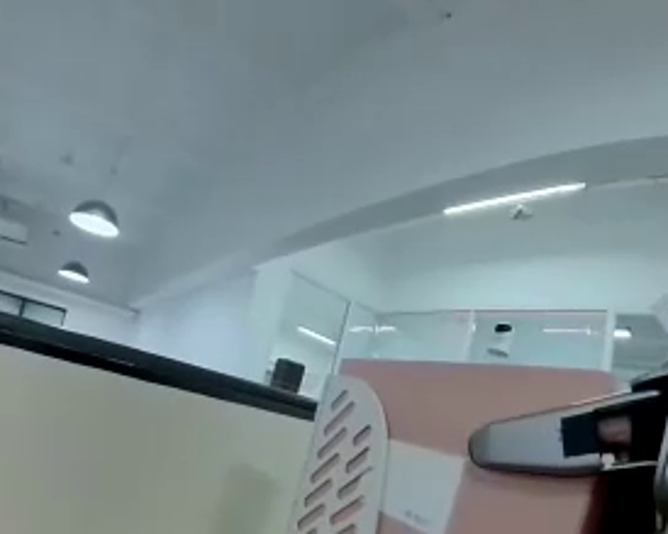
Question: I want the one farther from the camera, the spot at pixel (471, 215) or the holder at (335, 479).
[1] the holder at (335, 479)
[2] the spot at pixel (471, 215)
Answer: 2

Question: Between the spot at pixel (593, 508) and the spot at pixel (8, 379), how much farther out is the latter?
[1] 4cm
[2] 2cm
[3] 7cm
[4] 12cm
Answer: 4

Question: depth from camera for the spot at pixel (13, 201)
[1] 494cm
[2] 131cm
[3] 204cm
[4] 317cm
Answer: 1

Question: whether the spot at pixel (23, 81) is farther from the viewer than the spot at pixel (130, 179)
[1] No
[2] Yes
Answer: 1

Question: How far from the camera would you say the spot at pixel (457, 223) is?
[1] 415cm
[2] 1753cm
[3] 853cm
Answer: 1

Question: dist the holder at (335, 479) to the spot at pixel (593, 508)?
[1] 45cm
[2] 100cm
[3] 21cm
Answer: 3

